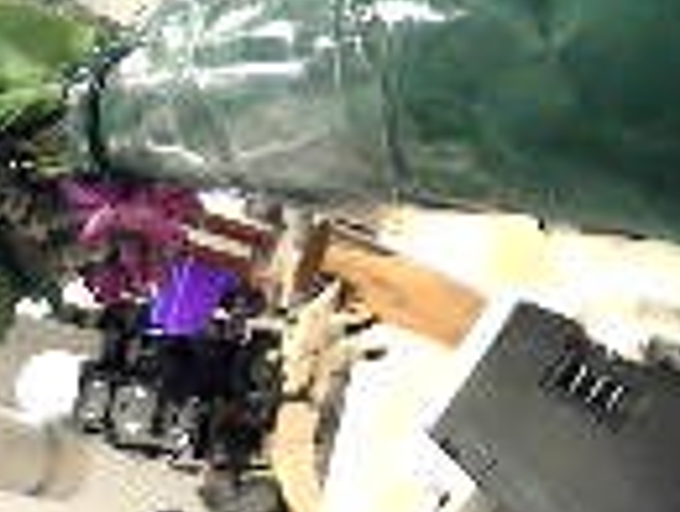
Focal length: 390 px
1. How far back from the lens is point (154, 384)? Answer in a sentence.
The depth is 24.8 centimetres.
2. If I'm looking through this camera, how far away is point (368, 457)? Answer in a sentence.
It's about 74.1 centimetres away.
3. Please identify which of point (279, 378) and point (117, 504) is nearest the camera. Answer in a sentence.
Point (279, 378) sits closer.
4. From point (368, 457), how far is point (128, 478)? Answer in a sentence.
That's roughly 229.8 centimetres.
